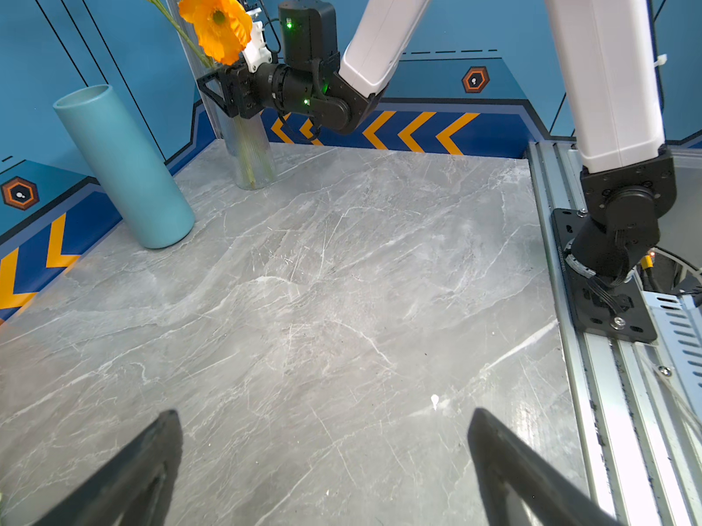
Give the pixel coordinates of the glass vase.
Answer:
[249,154]

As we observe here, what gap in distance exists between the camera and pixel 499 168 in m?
0.56

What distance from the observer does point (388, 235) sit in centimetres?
46.4

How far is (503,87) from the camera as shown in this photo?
567 mm

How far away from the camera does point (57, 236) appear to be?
1.514 ft

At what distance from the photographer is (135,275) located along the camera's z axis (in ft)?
1.42

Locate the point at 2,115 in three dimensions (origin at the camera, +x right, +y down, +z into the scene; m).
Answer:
(-0.497, -0.198, 0.372)

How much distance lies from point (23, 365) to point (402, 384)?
18.55 inches

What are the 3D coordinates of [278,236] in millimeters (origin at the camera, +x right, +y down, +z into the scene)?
(-121, -41, 474)

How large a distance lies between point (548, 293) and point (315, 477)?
33.1 cm

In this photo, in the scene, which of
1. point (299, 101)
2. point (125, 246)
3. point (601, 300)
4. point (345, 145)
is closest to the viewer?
point (601, 300)

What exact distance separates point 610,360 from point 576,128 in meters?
0.22

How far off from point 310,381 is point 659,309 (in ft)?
1.31

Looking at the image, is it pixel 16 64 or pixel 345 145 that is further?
pixel 345 145

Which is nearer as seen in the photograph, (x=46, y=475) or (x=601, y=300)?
(x=46, y=475)

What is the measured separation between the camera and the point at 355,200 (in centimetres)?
52.6

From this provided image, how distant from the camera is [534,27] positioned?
1.645ft

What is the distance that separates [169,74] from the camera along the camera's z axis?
0.61 metres
